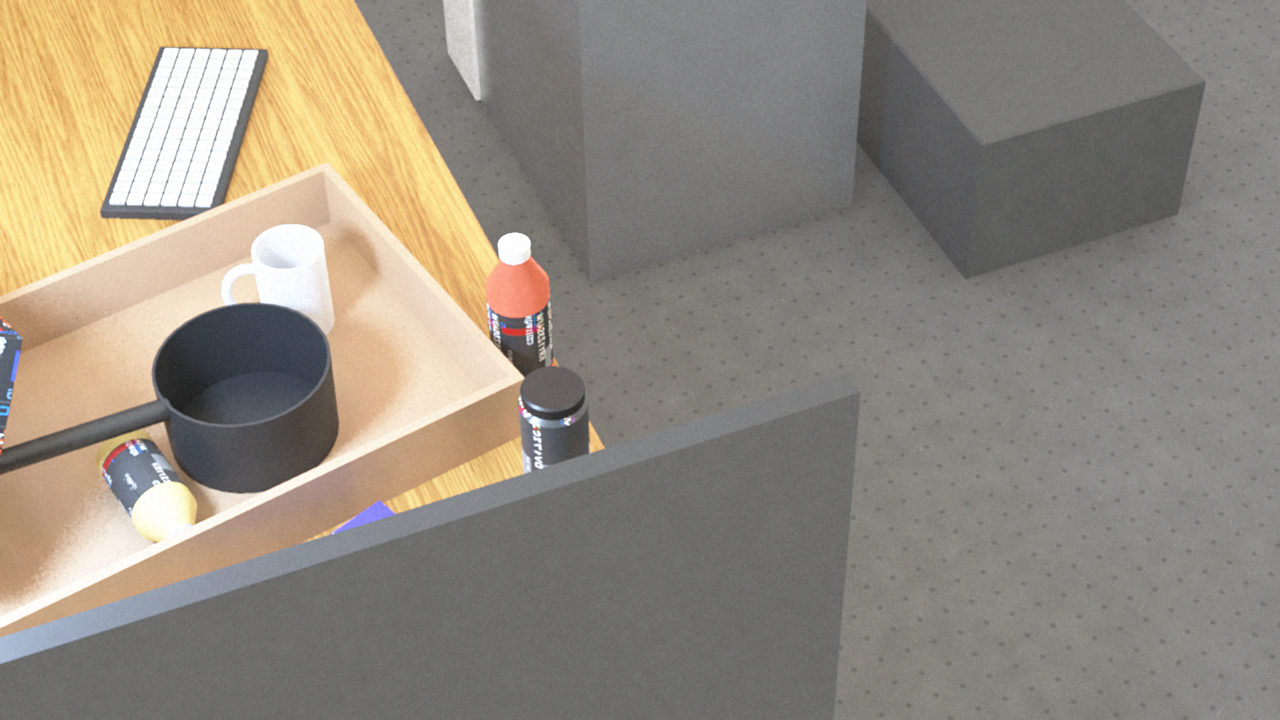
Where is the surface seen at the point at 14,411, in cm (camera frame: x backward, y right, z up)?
(-213.7, -62.3, -5.1)

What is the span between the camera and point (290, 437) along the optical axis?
79.56 inches

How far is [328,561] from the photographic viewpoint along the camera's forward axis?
1.338 metres

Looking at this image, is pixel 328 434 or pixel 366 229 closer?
pixel 328 434

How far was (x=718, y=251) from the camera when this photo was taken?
3397 mm

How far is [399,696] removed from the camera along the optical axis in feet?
4.777

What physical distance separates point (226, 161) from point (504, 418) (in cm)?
53.8

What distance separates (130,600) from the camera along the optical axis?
1.317 meters

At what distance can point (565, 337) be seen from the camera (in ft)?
10.701

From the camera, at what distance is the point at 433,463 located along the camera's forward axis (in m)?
2.055

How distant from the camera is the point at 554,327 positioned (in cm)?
327.8

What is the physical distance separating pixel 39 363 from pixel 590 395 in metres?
1.125

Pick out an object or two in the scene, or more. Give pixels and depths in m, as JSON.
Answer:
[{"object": "mug", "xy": [289, 273], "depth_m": 2.129}]

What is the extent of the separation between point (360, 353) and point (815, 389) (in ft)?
2.797

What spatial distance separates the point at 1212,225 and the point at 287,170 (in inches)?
65.35

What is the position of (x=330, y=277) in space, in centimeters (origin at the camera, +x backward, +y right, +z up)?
(-227.3, -32.8, 8.7)

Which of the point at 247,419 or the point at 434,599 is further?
the point at 247,419

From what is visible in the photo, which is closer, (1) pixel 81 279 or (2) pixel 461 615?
(2) pixel 461 615
